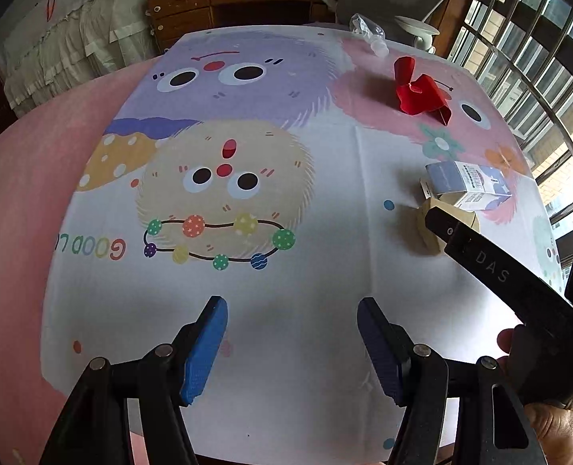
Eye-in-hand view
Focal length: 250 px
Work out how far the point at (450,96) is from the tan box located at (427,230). 30.8 cm
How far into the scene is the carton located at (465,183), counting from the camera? 18.3 cm
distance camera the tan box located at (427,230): 19.4 cm
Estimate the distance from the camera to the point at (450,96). 30.8 cm
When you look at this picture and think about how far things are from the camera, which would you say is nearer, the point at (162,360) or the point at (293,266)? the point at (162,360)
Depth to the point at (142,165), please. 23.8 cm
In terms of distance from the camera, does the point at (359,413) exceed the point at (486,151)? no
